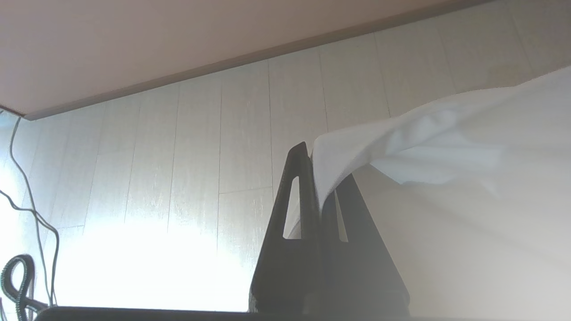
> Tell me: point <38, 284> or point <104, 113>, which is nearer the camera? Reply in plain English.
Point <38, 284> and point <104, 113> differ in depth, and the closer of them is point <38, 284>.
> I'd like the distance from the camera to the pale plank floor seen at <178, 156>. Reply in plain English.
Seen from the camera, the pale plank floor seen at <178, 156> lies at a depth of 1.121 m.
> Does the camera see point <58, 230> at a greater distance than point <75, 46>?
yes
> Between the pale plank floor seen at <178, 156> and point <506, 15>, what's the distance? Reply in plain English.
The real-world distance between the pale plank floor seen at <178, 156> and point <506, 15> is approximately 1.170 m.
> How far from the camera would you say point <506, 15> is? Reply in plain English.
From the viewpoint of this photo, point <506, 15> is 0.843 m away.
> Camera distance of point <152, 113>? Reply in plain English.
The scene depth at point <152, 113> is 1.244 m.
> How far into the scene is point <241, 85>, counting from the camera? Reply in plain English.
From where the picture was taken, point <241, 85> is about 1.142 m away.
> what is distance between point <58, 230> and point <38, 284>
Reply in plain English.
As the crow flies, point <58, 230> to point <38, 284> is 0.210 m.
